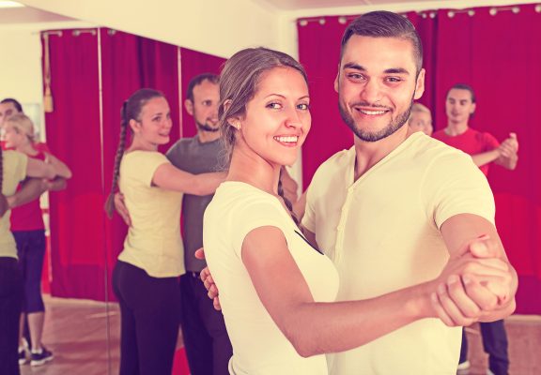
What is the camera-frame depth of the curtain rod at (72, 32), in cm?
282.0
